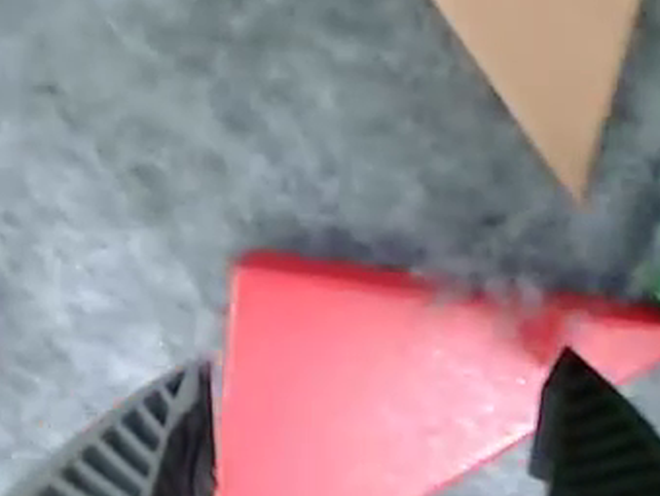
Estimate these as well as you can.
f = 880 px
Measured from the camera, the closer of the tan triangle at (534,10) and the red triangle at (398,391) is the tan triangle.
The camera is separated from the surface at (205,308) by 142 mm.
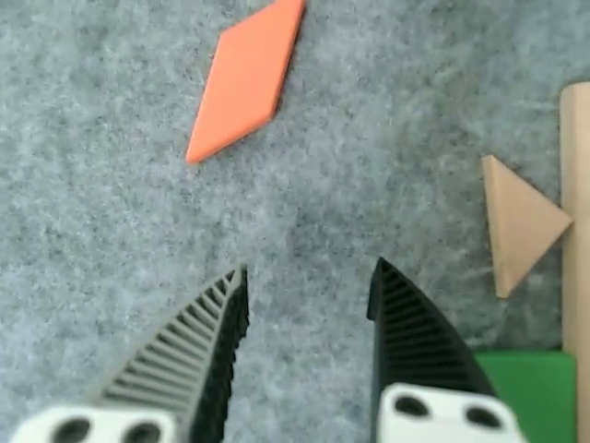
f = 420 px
The camera is separated from the surface at (20,41) by 158 mm.
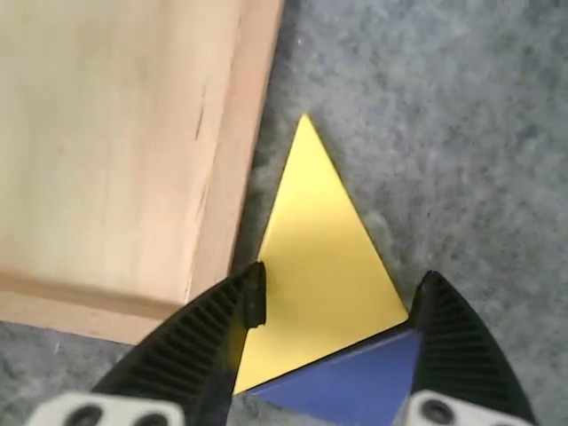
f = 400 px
The camera is separated from the yellow triangle at (315,231) by 119 mm.
